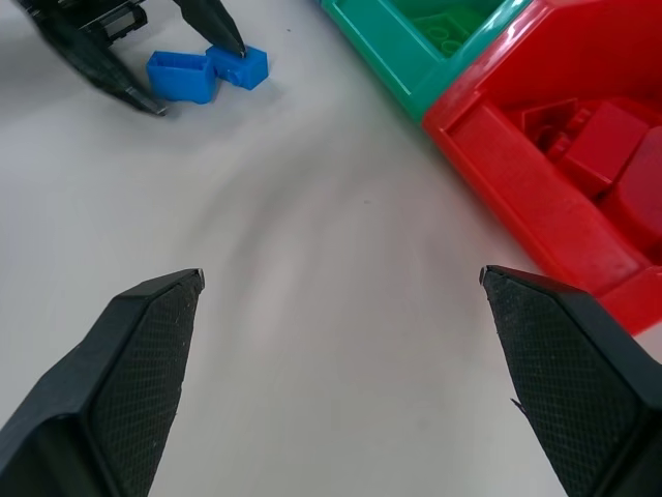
Would you say the red block located at (594, 161) is wider than 5 cm?
Nope.

Would you say the blue block located at (180, 77) is wider than 1 cm?
Yep.

What is the true length of the blue block located at (180, 77), not its size in pixels?
3.5 cm.

